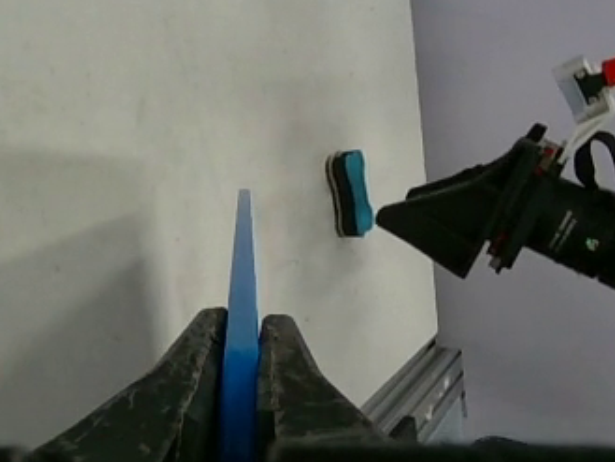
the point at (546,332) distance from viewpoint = 90 centimetres
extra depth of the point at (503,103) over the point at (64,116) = 50 centimetres
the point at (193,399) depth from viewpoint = 10 centimetres
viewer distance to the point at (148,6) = 42 centimetres
